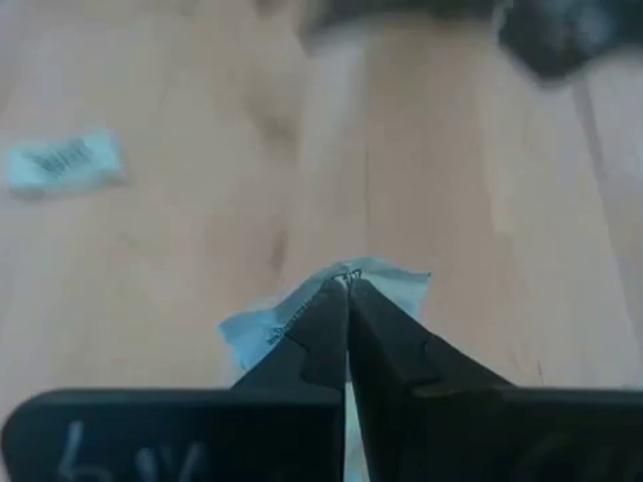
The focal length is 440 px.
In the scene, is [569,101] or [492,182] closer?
[492,182]

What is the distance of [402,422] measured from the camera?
61mm

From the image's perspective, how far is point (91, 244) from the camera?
9.06 inches

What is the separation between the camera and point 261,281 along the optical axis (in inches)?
9.67

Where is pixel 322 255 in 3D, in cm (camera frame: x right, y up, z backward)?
(0.0, -0.9, -26.3)

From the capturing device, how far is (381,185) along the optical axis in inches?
11.74

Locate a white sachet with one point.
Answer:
[256,332]

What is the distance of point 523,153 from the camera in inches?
13.67

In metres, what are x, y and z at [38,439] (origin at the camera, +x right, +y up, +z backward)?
(-0.022, -0.015, -0.032)

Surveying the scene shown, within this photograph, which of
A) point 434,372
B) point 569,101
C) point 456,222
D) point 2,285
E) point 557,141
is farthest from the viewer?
point 569,101

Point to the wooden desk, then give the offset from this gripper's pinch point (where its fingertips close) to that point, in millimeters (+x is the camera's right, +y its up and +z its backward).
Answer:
(458,174), offset (95, 67, -211)

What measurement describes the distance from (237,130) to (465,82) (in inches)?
8.00

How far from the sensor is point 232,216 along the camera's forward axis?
0.852 ft

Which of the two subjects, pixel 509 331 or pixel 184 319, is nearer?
pixel 184 319

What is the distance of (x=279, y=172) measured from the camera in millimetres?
282

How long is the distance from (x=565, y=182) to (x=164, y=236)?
0.984ft

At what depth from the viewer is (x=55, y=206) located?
0.769 feet

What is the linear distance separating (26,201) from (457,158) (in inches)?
11.22
